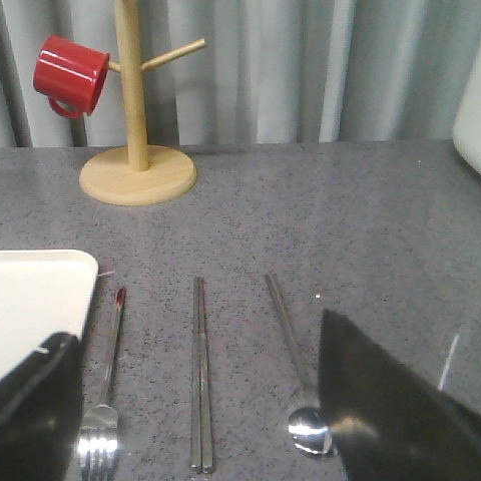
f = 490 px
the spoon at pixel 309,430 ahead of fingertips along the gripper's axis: 6.6 in
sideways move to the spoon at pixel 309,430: right 2.9 in
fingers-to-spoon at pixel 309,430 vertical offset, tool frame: down 6.8 in
